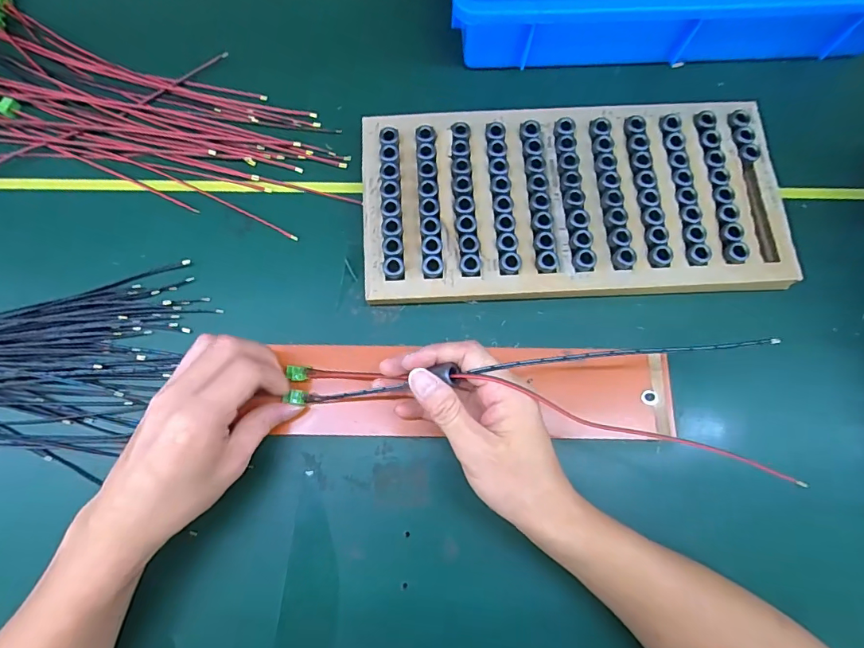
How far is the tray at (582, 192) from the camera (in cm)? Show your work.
Edges: (362, 211), (779, 194)
Actual size ≈ 37.0 cm
Size in pixels = √((779 - 362)² + (211 - 194)²) = 417 px
Focal length ≈ 460 px
Depth = focal length × actual size / size in pixels = 460 × 37.0 / 417 = 40.8 cm
